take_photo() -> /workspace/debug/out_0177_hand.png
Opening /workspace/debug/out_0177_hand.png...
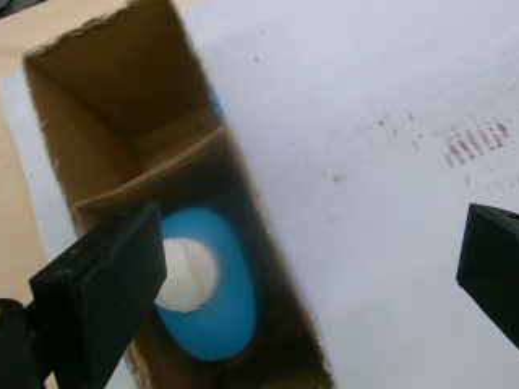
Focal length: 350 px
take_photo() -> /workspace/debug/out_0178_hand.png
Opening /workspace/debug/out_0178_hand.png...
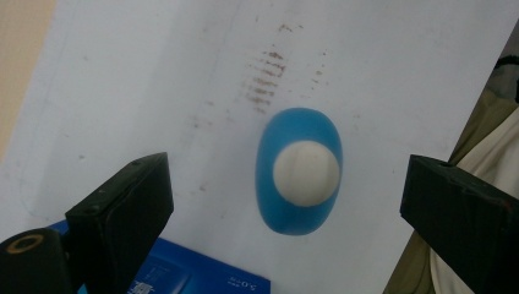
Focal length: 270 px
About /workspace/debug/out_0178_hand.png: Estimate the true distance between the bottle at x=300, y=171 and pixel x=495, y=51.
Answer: 33.4cm
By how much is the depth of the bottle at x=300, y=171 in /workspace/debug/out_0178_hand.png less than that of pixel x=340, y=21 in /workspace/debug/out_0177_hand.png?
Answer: 25.5cm
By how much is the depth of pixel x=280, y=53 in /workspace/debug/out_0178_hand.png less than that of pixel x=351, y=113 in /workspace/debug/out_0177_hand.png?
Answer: 5.3cm
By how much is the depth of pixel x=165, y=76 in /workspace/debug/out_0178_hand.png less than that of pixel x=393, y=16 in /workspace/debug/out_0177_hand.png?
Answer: 6.0cm
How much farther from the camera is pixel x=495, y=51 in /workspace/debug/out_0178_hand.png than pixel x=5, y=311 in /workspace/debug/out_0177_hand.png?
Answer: 24.3cm
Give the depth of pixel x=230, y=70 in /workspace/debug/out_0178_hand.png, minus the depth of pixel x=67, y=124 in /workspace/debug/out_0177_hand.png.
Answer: 7.7cm
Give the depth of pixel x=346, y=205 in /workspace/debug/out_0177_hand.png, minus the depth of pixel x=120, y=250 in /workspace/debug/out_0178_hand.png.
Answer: 28.5cm
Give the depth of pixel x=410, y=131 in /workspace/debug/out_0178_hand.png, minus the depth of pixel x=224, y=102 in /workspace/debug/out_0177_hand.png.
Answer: -6.1cm
